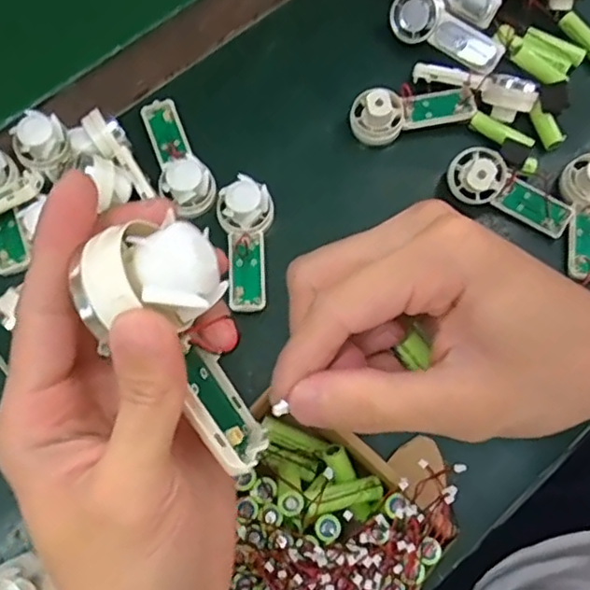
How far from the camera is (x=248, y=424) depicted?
8.98 inches

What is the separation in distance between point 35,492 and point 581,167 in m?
0.431

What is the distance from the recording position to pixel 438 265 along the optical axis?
18.3 cm

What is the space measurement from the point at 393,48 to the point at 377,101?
7.2 centimetres

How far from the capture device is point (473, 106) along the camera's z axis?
0.464m

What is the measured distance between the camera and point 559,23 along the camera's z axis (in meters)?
0.502

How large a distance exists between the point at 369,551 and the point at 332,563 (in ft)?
0.068

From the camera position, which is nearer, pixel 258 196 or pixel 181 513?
pixel 181 513

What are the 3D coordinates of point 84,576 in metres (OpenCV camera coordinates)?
(-0.062, 0.083, 0.183)

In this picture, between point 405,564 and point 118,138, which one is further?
point 118,138

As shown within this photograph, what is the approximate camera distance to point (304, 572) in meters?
0.328

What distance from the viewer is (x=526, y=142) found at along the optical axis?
464 millimetres

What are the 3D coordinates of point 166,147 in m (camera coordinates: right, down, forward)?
(-0.095, -0.108, 0.454)

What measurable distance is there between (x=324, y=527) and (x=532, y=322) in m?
0.205

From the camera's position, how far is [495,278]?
18.5 cm

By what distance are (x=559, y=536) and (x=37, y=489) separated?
466 mm

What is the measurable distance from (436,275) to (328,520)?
0.207 m

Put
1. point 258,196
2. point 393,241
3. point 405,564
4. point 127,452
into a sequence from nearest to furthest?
point 127,452 → point 393,241 → point 405,564 → point 258,196

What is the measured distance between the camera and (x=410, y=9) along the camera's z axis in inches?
18.96

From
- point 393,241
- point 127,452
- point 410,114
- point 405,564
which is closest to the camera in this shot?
point 127,452

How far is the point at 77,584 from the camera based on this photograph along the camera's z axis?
18.5 cm

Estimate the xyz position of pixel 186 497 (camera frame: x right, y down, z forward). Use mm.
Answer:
(-33, 62, 189)

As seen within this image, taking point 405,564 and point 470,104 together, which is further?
point 470,104
